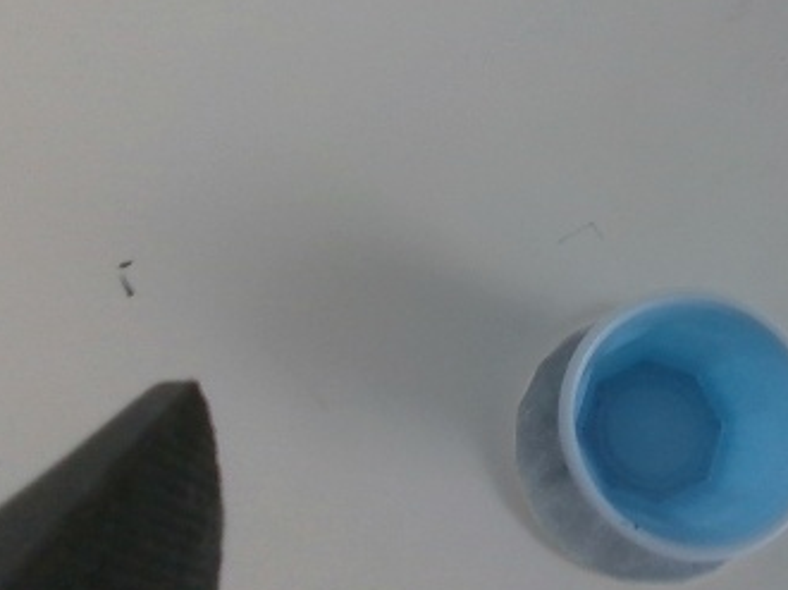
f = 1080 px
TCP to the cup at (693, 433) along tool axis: 0.201 m
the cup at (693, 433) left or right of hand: right
